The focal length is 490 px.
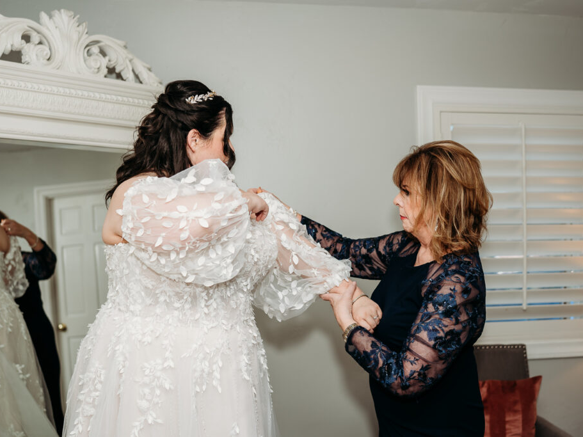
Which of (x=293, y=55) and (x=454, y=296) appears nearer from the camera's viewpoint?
(x=454, y=296)

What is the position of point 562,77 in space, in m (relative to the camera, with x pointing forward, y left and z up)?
(2.69, -1.47, 0.77)

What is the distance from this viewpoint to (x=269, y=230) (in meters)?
1.58

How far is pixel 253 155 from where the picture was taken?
7.68ft

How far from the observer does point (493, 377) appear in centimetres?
247

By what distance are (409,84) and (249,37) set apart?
0.85 meters

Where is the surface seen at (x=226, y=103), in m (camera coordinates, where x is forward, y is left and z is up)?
(1.56, 0.21, 0.37)

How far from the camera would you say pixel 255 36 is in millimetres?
2338

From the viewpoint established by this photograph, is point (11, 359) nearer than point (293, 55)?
Yes

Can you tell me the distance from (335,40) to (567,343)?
2043 millimetres

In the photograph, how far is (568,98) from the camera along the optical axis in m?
2.68

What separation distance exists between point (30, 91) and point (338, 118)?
1.37 meters

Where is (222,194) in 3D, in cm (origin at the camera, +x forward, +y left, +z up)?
(124, 18, 6)

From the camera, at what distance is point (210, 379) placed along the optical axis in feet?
4.57

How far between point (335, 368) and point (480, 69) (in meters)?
1.73

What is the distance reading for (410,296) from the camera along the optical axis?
1.53m

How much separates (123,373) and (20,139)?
98 cm

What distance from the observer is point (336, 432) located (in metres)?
2.43

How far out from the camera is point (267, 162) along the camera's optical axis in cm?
236

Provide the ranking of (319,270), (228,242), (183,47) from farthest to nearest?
(183,47), (319,270), (228,242)

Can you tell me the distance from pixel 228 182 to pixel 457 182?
70 cm

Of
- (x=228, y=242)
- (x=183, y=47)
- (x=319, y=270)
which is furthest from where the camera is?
(x=183, y=47)

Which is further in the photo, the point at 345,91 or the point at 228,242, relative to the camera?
the point at 345,91
